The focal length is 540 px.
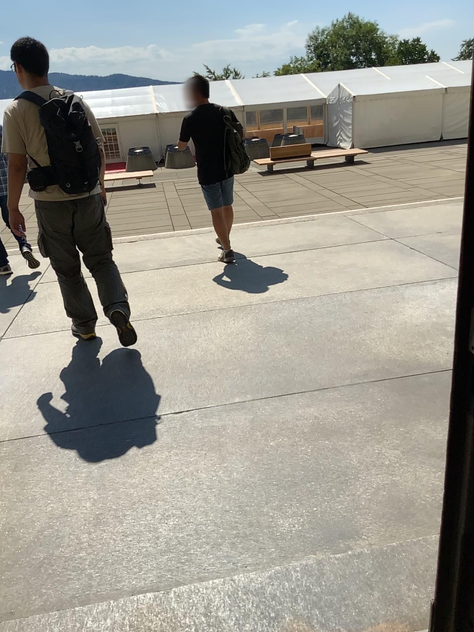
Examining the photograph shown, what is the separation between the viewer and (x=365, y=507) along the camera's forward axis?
6.33ft

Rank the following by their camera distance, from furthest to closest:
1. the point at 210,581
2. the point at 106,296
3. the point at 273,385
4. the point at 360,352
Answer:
the point at 106,296, the point at 360,352, the point at 273,385, the point at 210,581

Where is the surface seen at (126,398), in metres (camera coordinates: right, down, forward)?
(-0.58, 0.43, 2.84)

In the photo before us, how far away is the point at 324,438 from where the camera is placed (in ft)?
7.74

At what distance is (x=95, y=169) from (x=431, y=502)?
94.5 inches

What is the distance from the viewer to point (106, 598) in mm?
1661

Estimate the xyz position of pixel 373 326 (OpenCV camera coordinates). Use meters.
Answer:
(0.87, 0.07, 3.44)

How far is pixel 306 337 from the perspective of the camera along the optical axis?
3.41 meters

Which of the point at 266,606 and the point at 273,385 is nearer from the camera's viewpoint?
the point at 266,606

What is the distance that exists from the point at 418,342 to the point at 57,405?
6.75 feet

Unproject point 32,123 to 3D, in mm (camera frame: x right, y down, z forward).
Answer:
(-1145, -1077, 3006)

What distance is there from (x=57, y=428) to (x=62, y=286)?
115 cm

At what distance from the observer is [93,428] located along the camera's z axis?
259 centimetres

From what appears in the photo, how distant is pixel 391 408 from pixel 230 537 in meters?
1.05

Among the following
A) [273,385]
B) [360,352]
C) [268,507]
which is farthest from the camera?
[360,352]

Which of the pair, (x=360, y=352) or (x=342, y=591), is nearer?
(x=342, y=591)

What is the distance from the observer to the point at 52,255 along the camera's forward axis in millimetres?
3355

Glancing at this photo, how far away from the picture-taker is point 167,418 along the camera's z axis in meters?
2.62

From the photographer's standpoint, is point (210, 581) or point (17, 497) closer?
point (210, 581)

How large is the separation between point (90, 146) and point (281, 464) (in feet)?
6.56

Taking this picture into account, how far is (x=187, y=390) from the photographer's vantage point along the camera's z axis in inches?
114

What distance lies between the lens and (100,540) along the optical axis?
1.90 meters

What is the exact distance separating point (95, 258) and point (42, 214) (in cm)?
40
